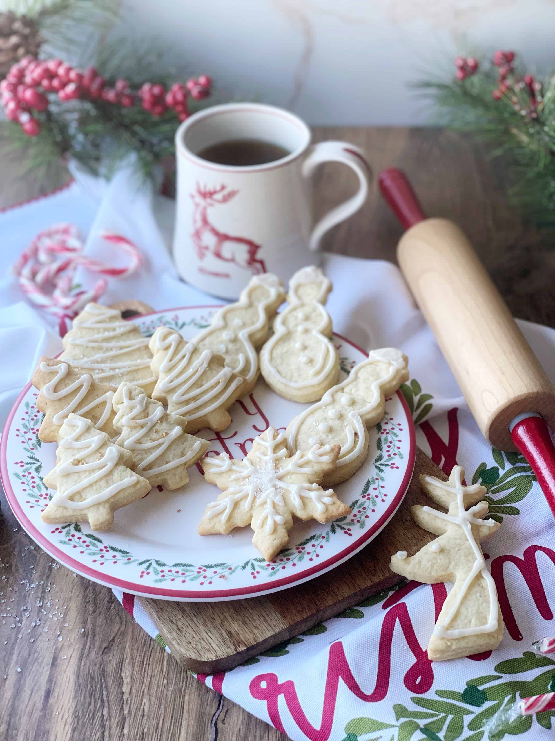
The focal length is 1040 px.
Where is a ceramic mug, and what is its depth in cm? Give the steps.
Position in the image: (251, 198)
Endpoints: (189, 282), (306, 125)
Apparent size = √((306 − 189)² + (282 − 125)²) = 196 px
Actual size ≈ 12.7 cm
Depth = focal length × actual size ÷ apparent size = 1040 × 12.7 ÷ 196 = 67.4 cm
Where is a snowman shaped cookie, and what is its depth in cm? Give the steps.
Position in the image: (349, 411)
Endpoints: (291, 454), (400, 350)
Apparent size = √((400 − 291)² + (454 − 350)²) = 151 px
Actual size ≈ 8.1 cm
Depth = focal length × actual size ÷ apparent size = 1040 × 8.1 ÷ 151 = 55.8 cm
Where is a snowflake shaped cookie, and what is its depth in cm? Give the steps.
Position in the image: (271, 490)
Endpoints: (207, 507), (334, 465)
Apparent size = √((334 − 207)² + (507 − 465)²) = 134 px
Actual size ≈ 6.7 cm
Depth = focal length × actual size ÷ apparent size = 1040 × 6.7 ÷ 134 = 52.0 cm
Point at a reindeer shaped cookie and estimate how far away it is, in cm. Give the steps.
Position in the image: (456, 566)
Endpoints: (453, 467), (467, 655)
Apparent size = √((467 − 453)² + (655 − 467)²) = 189 px
Actual size ≈ 9.3 cm
Depth = focal length × actual size ÷ apparent size = 1040 × 9.3 ÷ 189 = 51.2 cm
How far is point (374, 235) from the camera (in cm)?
77.3
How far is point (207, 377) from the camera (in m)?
0.573
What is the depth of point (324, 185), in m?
0.822
